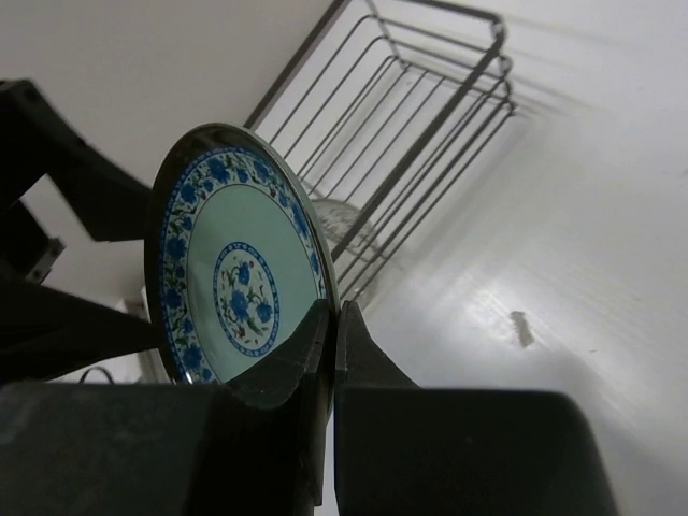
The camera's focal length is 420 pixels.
Tell me if the spot at (470, 178) is beyond 0.28 meters from the camera. Reply YES or NO.
YES

Tell me if the dish rack located at (409, 119) is beyond 0.8 meters from the camera. Reply YES or NO.
NO

Tell me if the teal-patterned plate located at (238, 270) is beyond 0.13 meters from the camera. Reply YES or NO.
YES

Tell me if the spot at (622, 432) is beyond 0.2 meters from the camera. Reply YES or NO.
YES

Tell me if the spot at (114, 141) is beyond 0.3 meters from the camera. Reply YES or NO.
YES

